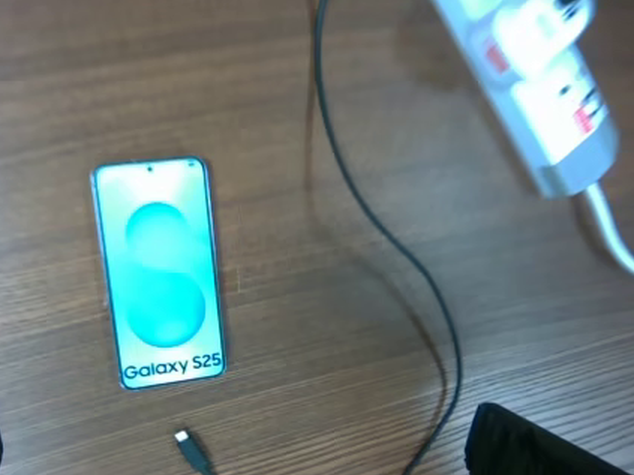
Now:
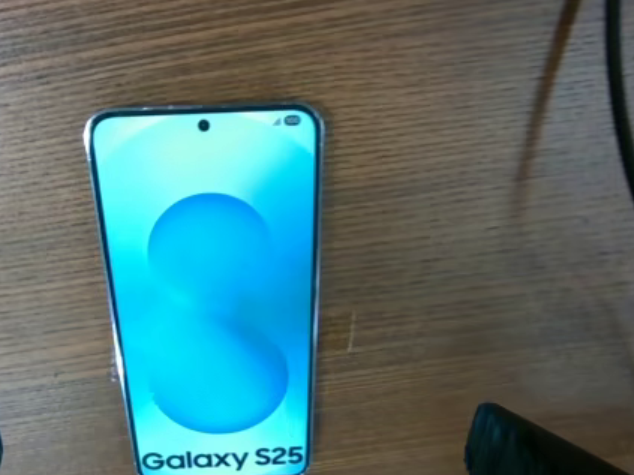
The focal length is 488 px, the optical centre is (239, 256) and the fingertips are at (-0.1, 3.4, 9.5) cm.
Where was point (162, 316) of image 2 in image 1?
[134, 275]
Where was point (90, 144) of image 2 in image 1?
[94, 182]
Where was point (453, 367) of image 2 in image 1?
[299, 299]
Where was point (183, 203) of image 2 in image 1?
[141, 208]
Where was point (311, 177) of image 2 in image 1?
[203, 191]
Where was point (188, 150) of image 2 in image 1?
[142, 181]
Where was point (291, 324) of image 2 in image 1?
[203, 273]
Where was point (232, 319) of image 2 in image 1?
[172, 273]
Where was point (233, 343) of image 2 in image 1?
[173, 288]
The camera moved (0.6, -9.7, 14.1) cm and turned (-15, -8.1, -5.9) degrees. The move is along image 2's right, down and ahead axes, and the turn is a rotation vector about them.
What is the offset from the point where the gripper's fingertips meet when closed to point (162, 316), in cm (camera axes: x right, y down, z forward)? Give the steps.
Match in image 1: (134, 275)
Lens distortion: small
Corrected for the turn = (134, 275) rotated by (15, 8.1, 5.9) degrees = (208, 139)
Disparity in y = 139 - 316 = -177 px
Pixels from centre = 139 - 256 = -117 px
Depth = (focal length · move down - pixels from centre · move ahead) / disparity = (488 · (-9.7) - (-117) · 14.1) / (-177) = (-4733.6 - (-1649.7)) / (-177) = -3083.9 / (-177) = 17.4 cm
Right of the camera = (x - centre x) · depth / focal length = (162 - 239) · 17.4 / 488 = -2.7 cm
Down from the camera = (y - centre y) · depth / focal length = (316 - 256) · 17.4 / 488 = 2.1 cm
From the fingertips = (right, down, depth) - fingertips = (-2.7, 2.1, 17.4) - (-0.1, 3.4, 9.5) = (-2.6, -1.3, 7.9) cm
Between the fingers? no
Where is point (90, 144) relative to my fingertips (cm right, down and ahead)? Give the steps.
Match in image 1: (94, 182)
Lens distortion: small
Corrected for the turn = (94, 182) rotated by (15, 8.1, 5.9) degrees = (174, 35)
Disparity in y = 35 - 144 = -109 px
Pixels from centre = 35 - 256 = -221 px
Depth = (focal length · move down - pixels from centre · move ahead) / disparity = (488 · (-9.7) - (-221) · 14.1) / (-109) = (-4733.6 - (-3116.1)) / (-109) = -1617.5 / (-109) = 14.8 cm
Right of the camera = (x - centre x) · depth / focal length = (90 - 239) · 14.8 / 488 = -4.5 cm
Down from the camera = (y - centre y) · depth / focal length = (144 - 256) · 14.8 / 488 = -3.4 cm
From the fingertips = (right, down, depth) - fingertips = (-4.5, -3.4, 14.8) - (-0.1, 3.4, 9.5) = (-4.4, -6.8, 5.3) cm
Between the fingers? no
